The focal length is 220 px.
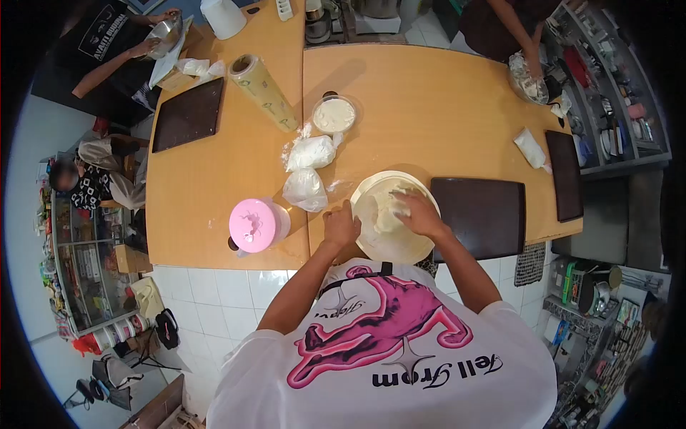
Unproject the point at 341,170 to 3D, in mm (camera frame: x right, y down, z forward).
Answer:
(-6, -126, 599)

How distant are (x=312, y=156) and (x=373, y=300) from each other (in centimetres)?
38.1

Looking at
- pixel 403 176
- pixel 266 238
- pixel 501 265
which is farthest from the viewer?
pixel 501 265

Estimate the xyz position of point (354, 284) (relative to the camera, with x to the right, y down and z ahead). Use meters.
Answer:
(0.021, 0.125, 0.391)

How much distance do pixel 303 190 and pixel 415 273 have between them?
329mm

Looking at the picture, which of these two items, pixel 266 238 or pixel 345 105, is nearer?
pixel 266 238

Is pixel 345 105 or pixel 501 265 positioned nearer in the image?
pixel 345 105

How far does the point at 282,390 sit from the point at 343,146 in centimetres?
57.2

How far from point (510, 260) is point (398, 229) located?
1.293 metres

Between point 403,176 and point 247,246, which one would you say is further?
point 403,176

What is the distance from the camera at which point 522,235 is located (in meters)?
0.554

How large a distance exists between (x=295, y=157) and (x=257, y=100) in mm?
192

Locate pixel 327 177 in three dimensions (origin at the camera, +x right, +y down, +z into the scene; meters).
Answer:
(-0.042, -0.104, 0.594)

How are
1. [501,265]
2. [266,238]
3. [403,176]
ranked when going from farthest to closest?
[501,265] > [403,176] > [266,238]

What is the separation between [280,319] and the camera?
1.156 feet

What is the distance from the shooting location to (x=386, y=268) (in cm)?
46.9

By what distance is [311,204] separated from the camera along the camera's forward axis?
0.519 meters

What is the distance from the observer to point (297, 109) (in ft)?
1.962

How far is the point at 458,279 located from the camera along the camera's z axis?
377 millimetres

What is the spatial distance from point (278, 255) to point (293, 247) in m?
0.053

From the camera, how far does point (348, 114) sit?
56.3 centimetres

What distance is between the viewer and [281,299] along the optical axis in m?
0.382

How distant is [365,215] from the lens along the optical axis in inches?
23.02
